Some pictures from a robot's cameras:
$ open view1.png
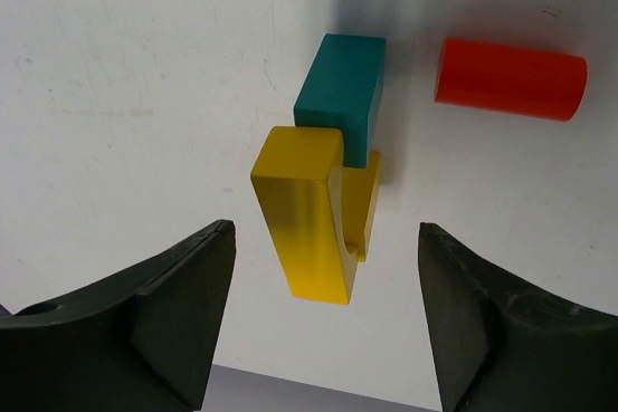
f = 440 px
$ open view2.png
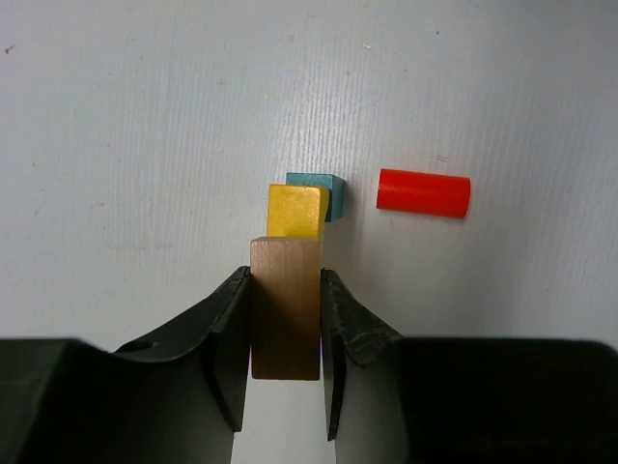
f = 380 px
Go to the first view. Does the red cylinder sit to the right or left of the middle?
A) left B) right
B
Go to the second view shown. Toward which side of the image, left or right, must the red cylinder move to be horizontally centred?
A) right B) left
B
